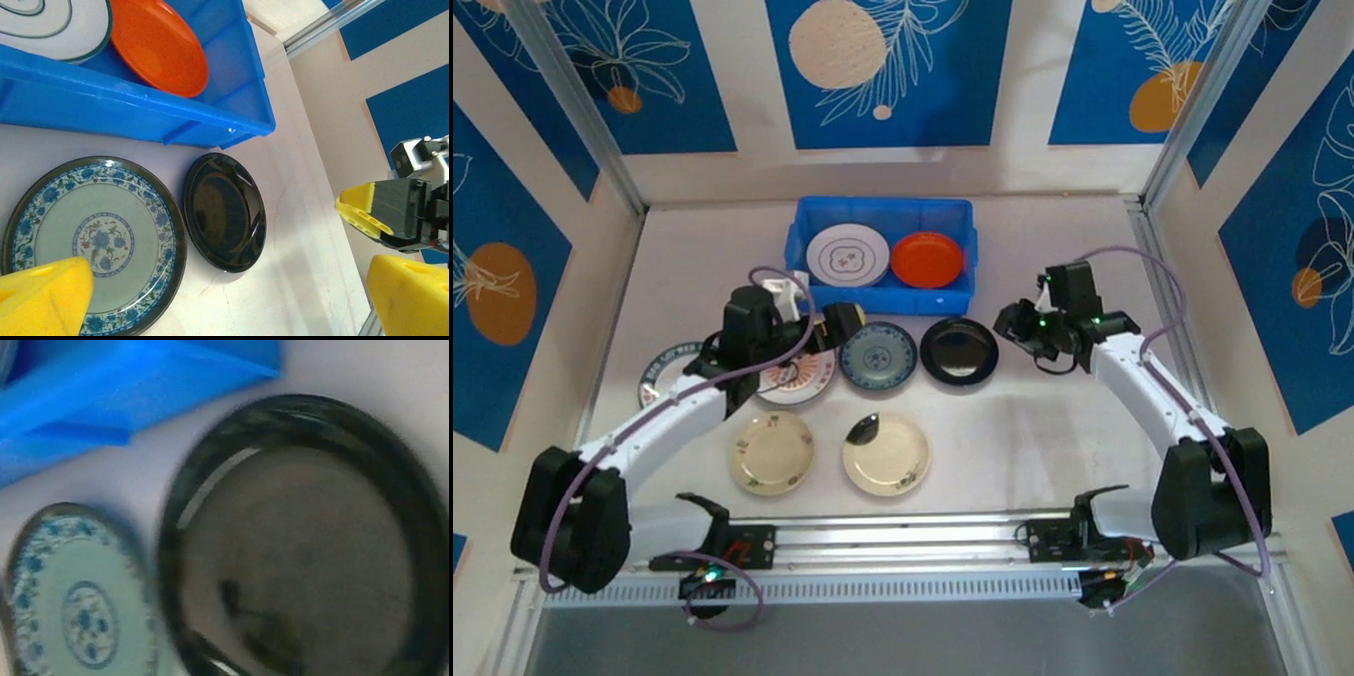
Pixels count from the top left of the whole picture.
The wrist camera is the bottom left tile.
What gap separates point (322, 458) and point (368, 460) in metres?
0.022

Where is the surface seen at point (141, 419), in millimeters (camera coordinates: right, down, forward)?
(-40, -43, 263)

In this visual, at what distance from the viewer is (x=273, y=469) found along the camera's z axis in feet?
0.746

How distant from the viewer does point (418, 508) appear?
17.9cm

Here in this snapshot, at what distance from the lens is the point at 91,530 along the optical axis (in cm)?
31.2

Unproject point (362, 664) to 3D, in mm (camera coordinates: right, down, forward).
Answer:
(55, 62, 203)

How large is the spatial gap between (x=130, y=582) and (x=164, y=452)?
75 mm

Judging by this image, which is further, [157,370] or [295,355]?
[295,355]

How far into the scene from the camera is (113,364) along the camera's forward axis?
6.33 inches

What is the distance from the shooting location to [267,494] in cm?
23.3

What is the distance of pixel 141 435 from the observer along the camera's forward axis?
0.972 ft

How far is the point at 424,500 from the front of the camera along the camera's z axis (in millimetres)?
178

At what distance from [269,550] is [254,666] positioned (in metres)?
0.054

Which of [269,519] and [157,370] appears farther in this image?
[269,519]

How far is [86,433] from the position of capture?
0.252 metres

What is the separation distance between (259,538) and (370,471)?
0.065m

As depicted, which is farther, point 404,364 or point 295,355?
point 295,355
